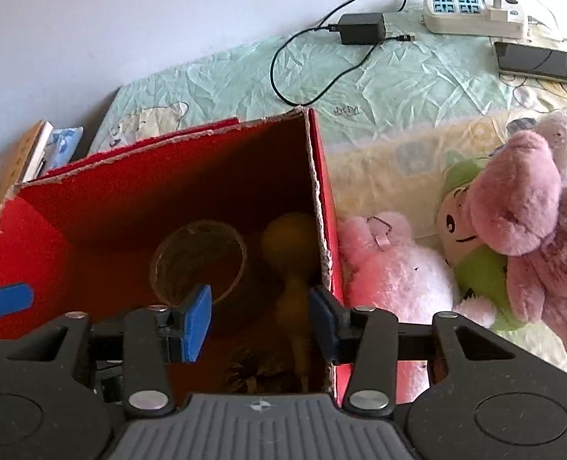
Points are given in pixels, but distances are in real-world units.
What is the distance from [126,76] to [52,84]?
0.165m

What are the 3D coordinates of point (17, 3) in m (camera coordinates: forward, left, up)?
(0.449, 0.467, 0.392)

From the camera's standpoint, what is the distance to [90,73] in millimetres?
593

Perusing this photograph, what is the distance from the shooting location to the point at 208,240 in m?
0.306

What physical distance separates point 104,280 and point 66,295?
47 millimetres

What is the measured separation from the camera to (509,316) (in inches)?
8.29

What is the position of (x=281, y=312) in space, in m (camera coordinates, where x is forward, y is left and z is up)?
(0.264, 0.001, -0.059)

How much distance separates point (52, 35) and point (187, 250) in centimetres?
53.9

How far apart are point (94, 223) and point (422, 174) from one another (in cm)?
31.9

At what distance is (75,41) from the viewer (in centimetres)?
53.5

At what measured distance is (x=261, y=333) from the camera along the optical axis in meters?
0.284

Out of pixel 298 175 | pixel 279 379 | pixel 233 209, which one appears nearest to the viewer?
pixel 279 379

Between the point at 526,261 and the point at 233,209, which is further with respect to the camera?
the point at 233,209

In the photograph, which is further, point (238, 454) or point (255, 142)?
point (255, 142)

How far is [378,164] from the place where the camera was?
1.185ft

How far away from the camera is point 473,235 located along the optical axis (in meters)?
0.230

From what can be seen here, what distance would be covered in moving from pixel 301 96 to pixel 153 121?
0.730 feet

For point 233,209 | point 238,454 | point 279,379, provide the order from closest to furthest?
point 238,454
point 279,379
point 233,209

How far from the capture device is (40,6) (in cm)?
46.5

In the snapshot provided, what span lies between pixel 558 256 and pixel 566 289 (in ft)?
0.067

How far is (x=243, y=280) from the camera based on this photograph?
0.848ft

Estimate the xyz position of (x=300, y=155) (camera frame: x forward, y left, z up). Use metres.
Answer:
(0.267, -0.013, 0.053)

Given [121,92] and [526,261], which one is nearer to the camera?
[526,261]
